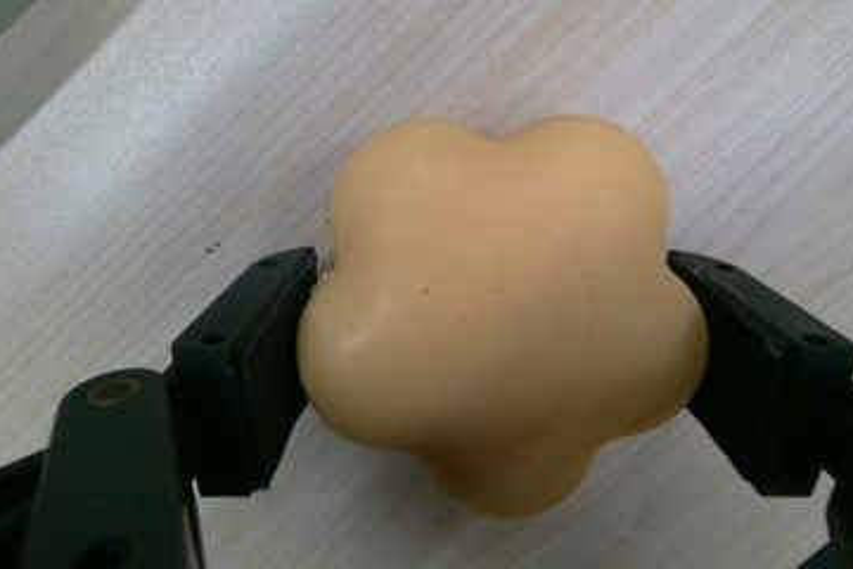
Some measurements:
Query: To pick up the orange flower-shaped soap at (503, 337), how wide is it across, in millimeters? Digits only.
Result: 58
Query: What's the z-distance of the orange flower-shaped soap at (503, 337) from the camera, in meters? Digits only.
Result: 0.067
